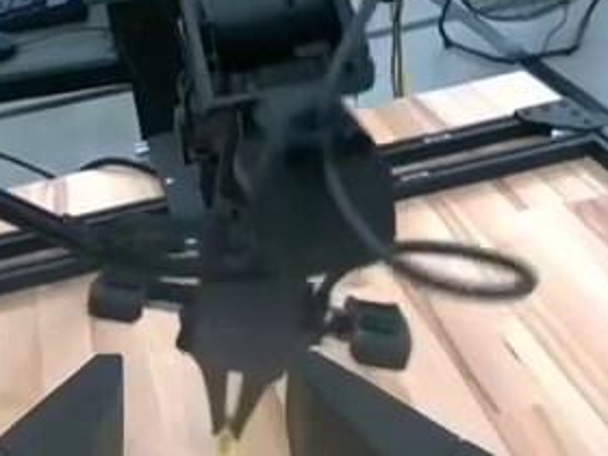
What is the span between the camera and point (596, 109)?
2540 mm

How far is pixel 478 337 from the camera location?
1.974 feet

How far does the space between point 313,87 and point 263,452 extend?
0.955 ft

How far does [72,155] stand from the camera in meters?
2.42

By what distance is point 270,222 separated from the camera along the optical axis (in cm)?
29.9

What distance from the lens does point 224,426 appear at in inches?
17.58

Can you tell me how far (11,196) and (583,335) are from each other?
0.49 metres

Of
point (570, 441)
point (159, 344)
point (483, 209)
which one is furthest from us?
point (483, 209)

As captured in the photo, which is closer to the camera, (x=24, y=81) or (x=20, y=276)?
(x=20, y=276)

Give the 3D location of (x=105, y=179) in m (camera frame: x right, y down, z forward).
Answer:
(-0.227, -0.056, 0.782)

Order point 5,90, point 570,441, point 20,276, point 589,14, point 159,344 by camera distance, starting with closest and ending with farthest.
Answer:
point 570,441
point 159,344
point 20,276
point 5,90
point 589,14

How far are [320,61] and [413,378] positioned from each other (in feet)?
0.98

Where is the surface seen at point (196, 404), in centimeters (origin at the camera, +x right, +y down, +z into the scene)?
(-8.5, 13.9, 54.4)

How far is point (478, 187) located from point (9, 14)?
67.7 centimetres

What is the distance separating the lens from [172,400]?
1.794 feet

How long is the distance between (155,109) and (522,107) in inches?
17.04

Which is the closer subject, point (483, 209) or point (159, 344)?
point (159, 344)

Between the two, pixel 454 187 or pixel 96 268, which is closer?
pixel 96 268

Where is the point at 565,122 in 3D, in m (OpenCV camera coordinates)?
(0.259, -0.106, 0.803)

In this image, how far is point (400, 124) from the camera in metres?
0.85

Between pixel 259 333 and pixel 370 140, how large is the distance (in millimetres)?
105

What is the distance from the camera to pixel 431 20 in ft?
10.17

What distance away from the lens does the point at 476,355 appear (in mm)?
588
